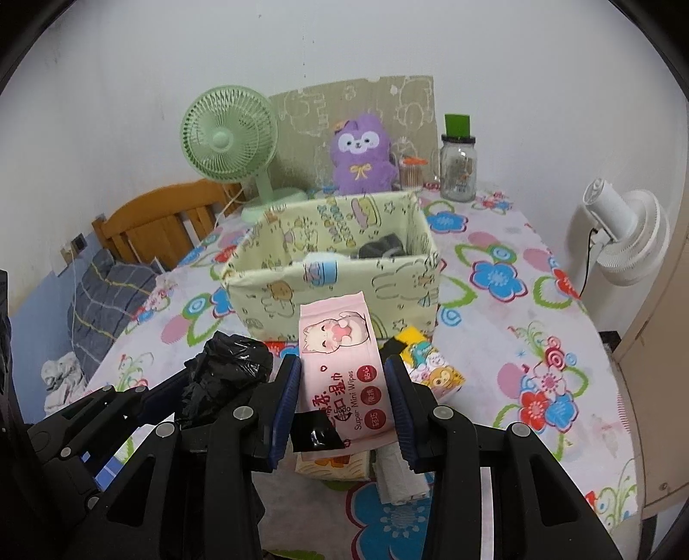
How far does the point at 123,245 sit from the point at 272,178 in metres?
0.898

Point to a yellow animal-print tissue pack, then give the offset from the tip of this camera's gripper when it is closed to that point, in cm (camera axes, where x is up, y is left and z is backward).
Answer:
[427,367], offset (-2.3, -6.9, -7.6)

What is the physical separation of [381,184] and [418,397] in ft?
1.677

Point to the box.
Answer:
[327,284]

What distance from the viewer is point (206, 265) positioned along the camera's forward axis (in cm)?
45.6

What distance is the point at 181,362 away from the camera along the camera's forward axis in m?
0.284

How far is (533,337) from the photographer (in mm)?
228

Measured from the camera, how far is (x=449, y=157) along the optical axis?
1.475ft

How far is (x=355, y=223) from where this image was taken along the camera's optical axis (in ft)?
1.101

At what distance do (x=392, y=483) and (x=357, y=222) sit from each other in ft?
0.959

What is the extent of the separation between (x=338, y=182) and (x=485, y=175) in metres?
0.385

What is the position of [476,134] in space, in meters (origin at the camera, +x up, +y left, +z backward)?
(0.395, -0.330, -0.501)

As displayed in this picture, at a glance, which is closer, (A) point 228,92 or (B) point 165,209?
(A) point 228,92

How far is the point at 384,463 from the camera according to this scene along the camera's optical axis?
0.163m

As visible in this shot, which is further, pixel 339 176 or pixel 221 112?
pixel 339 176

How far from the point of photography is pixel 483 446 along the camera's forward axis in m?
0.063

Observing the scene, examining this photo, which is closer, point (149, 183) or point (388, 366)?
point (388, 366)

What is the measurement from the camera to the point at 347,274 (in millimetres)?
209

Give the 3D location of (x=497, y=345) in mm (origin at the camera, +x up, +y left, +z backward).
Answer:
(-51, -157, -232)

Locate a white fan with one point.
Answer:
(621, 233)
